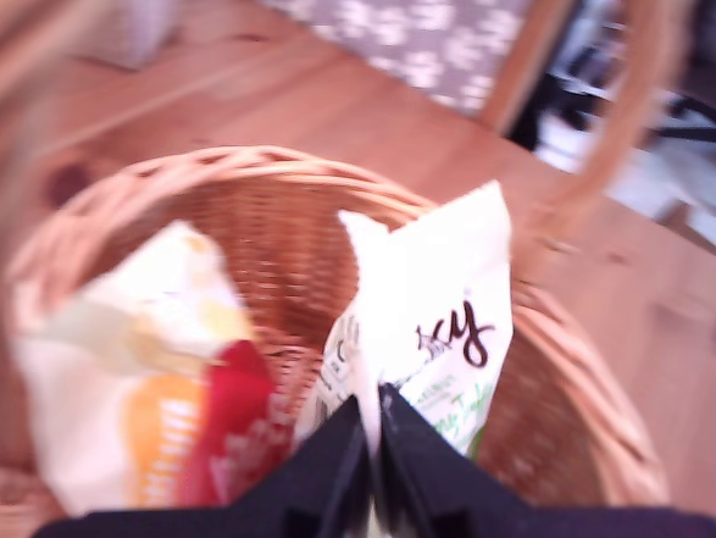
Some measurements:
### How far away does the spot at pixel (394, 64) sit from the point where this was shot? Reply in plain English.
I'd estimate 21.5 inches.

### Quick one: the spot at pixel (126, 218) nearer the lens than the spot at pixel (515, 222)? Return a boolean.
True

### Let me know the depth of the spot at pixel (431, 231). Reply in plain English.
Approximately 5.0 inches.

